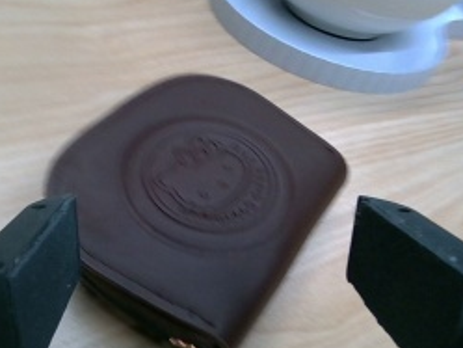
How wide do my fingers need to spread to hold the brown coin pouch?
0.084m
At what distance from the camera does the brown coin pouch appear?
0.143m
